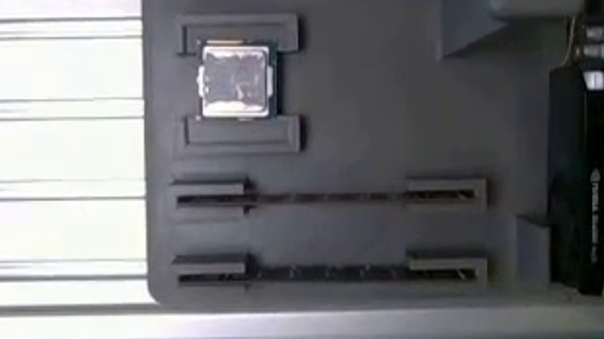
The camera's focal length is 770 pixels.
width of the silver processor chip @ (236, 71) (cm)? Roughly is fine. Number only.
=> 3
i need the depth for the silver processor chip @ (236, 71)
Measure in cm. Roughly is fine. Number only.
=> 36
